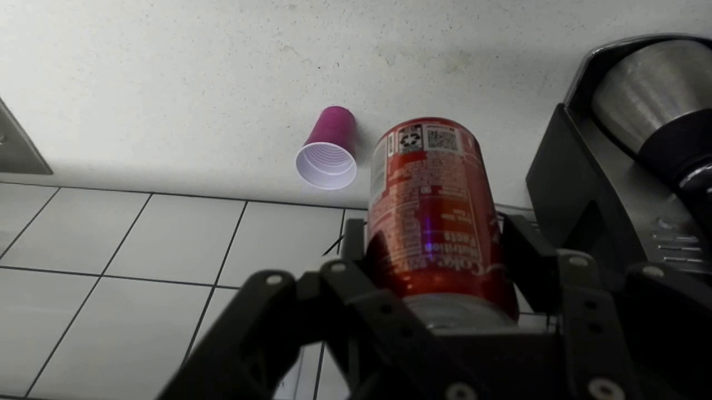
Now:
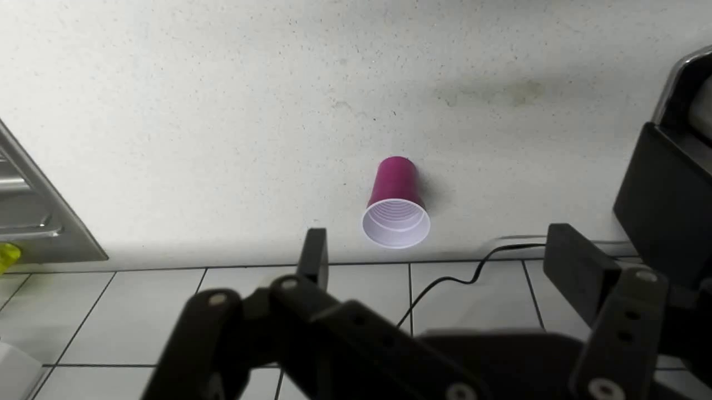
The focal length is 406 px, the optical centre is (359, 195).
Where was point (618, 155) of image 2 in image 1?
[534, 130]
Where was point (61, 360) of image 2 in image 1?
[1, 262]
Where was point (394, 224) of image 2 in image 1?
[327, 167]
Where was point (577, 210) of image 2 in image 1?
[496, 176]
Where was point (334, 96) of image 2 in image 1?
[282, 40]
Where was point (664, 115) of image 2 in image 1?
[572, 98]
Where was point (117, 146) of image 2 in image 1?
[64, 61]
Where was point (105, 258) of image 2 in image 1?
[50, 172]
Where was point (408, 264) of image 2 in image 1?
[343, 210]
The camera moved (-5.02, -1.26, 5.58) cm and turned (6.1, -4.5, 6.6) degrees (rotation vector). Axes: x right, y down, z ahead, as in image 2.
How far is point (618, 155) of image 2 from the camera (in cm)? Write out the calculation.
Match in image 1: (534, 130)
Lens distortion: small
Corrected for the turn = (534, 130) rotated by (-6.1, 4.5, -6.6) degrees = (564, 150)
Parallax in x = 564 - 618 = -54 px
Pixels from centre = 564 - 359 = 205 px
Depth = (focal length * move right - pixels from centre * move ahead) / parallax = (406 * (-5.02) - 205 * 5.58) / (-54) = (-2038.12 - 1143.9) / (-54) = -3182.02 / (-54) = 58.9 cm
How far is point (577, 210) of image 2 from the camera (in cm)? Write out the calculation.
Match in image 1: (496, 176)
Lens distortion: small
Corrected for the turn = (496, 176) rotated by (-6.1, 4.5, -6.6) degrees = (532, 201)
Parallax in x = 532 - 577 = -45 px
Pixels from centre = 532 - 359 = 173 px
Depth = (focal length * move right - pixels from centre * move ahead) / parallax = (406 * (-5.02) - 173 * 5.58) / (-45) = (-2038.12 - 965.34) / (-45) = -3003.46 / (-45) = 66.7 cm
